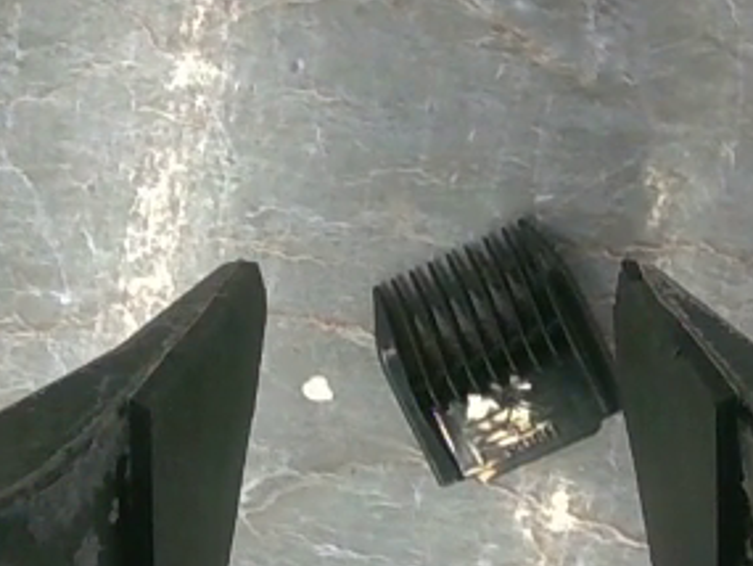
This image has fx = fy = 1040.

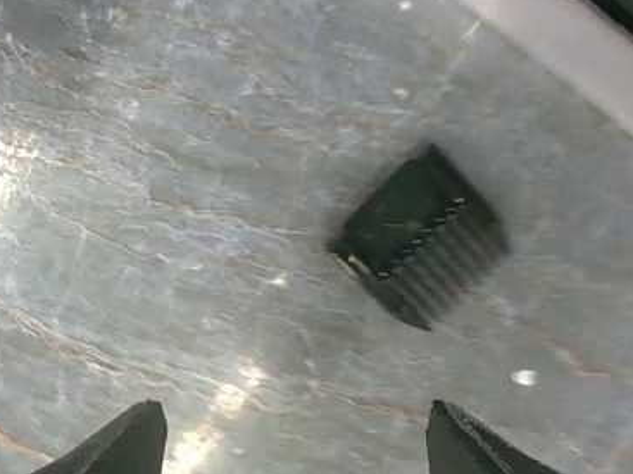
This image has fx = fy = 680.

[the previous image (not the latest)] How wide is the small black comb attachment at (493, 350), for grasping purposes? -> 49mm
